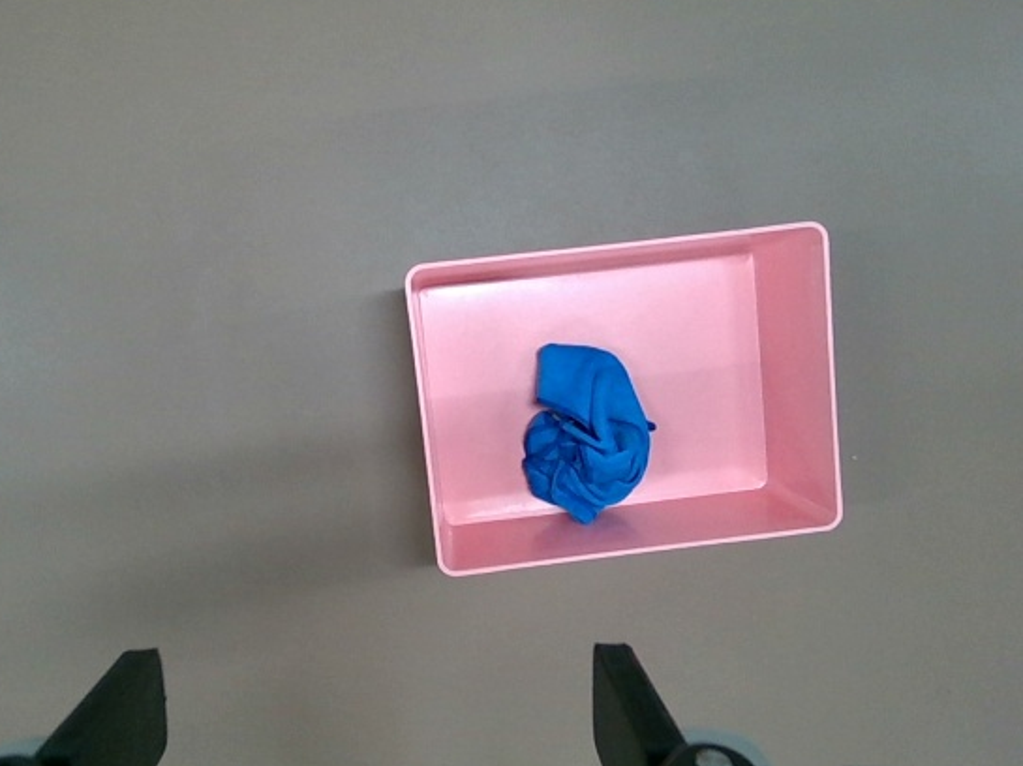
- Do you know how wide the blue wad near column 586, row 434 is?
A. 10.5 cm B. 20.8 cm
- A
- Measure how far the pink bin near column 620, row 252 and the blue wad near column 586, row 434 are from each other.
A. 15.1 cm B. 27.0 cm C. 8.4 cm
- A
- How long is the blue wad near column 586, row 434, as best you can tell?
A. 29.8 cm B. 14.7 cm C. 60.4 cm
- B
